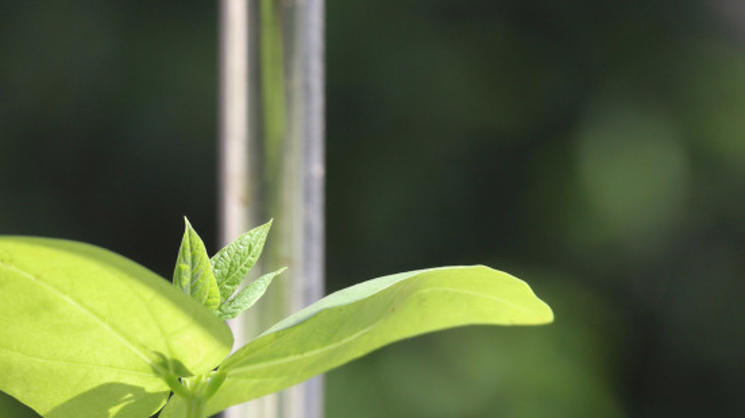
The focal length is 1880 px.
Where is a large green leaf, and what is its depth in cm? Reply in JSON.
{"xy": [366, 331], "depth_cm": 27.0}
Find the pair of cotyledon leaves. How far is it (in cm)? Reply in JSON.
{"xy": [157, 324], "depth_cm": 26.7}
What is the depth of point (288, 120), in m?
0.37
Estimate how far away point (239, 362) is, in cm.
27.7
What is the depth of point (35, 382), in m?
0.28
